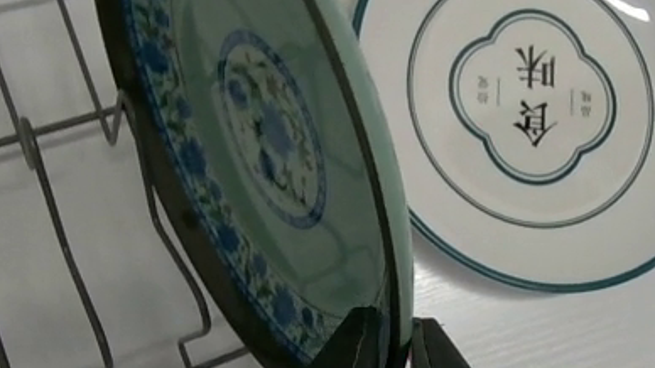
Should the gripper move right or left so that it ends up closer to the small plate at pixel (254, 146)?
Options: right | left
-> left
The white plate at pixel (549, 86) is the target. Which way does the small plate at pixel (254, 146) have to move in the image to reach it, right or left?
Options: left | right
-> right
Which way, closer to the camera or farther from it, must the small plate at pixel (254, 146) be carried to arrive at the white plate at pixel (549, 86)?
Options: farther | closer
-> farther
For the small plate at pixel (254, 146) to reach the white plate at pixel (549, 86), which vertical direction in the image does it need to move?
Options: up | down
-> up
